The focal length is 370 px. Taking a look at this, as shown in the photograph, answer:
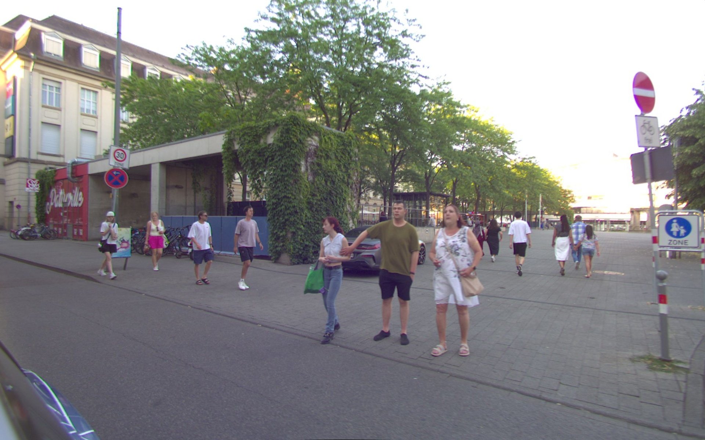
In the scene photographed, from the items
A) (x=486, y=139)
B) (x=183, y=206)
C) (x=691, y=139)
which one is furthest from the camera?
(x=486, y=139)

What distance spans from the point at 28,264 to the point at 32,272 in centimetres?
262

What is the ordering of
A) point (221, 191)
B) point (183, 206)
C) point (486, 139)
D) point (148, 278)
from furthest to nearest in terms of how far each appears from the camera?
1. point (486, 139)
2. point (221, 191)
3. point (183, 206)
4. point (148, 278)

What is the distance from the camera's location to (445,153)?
22.1m

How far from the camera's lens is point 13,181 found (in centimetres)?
3727

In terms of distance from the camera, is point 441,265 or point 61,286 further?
point 61,286

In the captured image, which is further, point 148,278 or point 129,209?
point 129,209

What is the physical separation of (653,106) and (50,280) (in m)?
13.2

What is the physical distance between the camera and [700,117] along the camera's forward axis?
46.9 ft

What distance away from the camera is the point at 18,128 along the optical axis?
120 feet

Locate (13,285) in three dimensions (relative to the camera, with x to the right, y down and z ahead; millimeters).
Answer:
(-7920, 1545, 8696)

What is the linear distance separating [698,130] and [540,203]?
6391cm

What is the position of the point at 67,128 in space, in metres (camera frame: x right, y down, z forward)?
(-30.22, -9.49, 39.57)

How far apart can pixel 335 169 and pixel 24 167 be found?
128 feet

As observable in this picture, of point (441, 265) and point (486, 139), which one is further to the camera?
point (486, 139)

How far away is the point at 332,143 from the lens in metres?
14.2

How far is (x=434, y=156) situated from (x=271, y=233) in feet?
48.1

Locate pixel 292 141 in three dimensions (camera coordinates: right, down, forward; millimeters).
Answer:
(-1860, -2533, 12373)

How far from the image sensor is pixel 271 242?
1284 centimetres

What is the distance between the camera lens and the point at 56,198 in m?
27.3

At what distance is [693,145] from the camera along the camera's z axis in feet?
43.9

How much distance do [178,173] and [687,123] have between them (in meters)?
23.0

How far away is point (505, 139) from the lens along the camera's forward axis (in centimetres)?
3778
